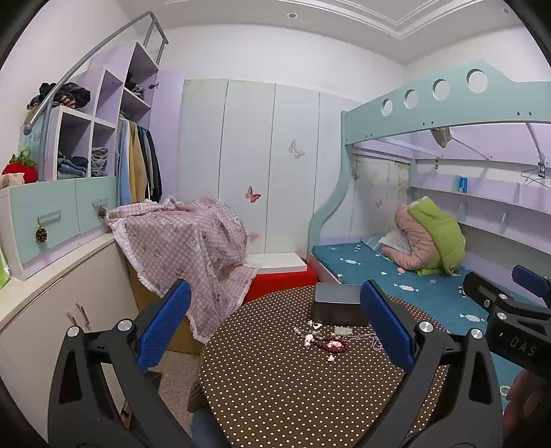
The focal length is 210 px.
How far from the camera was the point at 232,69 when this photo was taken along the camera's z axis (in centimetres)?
141.4

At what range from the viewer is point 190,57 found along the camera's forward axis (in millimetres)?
1297

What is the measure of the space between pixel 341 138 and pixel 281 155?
57.5 cm

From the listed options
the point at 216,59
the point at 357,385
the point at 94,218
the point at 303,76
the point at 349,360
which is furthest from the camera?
the point at 303,76

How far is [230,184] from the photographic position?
1.62 m

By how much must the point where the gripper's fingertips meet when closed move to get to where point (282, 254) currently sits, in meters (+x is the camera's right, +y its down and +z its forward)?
(0.056, 0.238, 1.643)

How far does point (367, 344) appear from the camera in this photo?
1.217ft

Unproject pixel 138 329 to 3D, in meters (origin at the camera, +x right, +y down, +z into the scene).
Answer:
(-0.055, 0.043, 0.064)

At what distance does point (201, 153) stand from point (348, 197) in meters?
1.31

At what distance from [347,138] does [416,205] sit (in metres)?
0.80

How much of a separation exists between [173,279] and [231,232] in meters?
0.54

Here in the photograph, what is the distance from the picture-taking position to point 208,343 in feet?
1.22

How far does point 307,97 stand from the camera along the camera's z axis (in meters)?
1.58

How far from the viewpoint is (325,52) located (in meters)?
1.52

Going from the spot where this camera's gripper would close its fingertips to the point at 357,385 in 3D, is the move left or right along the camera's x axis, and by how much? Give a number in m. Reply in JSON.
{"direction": "right", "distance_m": 0.143}

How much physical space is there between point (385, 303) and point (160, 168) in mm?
1660

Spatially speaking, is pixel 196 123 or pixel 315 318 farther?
pixel 196 123

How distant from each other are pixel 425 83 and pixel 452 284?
4.232 ft

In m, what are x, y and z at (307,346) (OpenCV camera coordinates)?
(0.066, 0.255, 0.379)

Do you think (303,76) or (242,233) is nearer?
(242,233)

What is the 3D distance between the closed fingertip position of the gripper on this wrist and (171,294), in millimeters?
65

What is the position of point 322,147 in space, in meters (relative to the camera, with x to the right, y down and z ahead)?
(0.400, -0.633, 1.701)

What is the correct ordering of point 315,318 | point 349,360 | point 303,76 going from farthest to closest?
point 303,76 > point 315,318 > point 349,360

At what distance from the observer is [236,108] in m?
1.49

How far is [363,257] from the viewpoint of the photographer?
1.60m

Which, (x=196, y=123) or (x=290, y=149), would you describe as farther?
(x=290, y=149)

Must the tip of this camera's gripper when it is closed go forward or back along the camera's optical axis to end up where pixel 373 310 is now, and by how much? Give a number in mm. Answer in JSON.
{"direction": "back", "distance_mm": 38}
